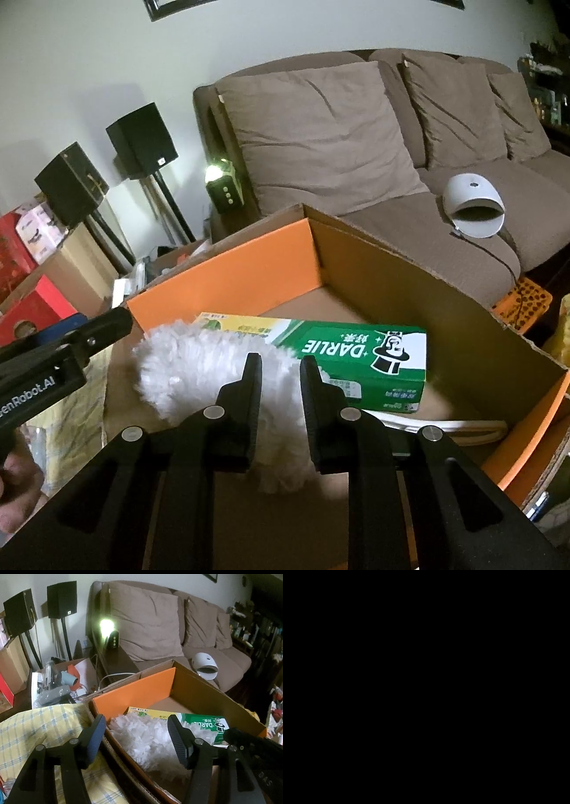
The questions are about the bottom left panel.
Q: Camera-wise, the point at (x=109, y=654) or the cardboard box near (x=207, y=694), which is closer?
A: the cardboard box near (x=207, y=694)
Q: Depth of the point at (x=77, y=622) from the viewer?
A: roughly 0.747 metres
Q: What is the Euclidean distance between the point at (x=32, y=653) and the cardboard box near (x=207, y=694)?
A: roughly 1.023 metres
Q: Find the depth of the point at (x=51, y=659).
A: roughly 0.708 metres
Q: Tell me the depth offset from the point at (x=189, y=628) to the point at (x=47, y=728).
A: roughly -0.747 metres
